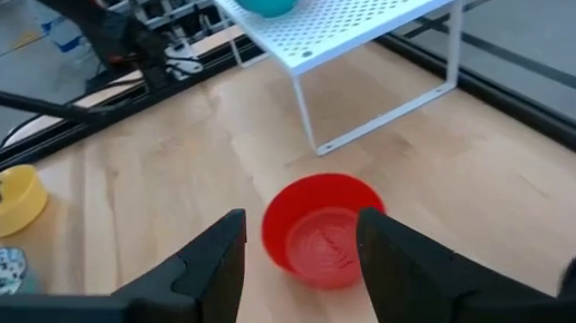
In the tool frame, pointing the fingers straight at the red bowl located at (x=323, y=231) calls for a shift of 52 millimeters right and 148 millimeters down.
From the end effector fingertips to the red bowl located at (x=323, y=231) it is 283 millimeters.
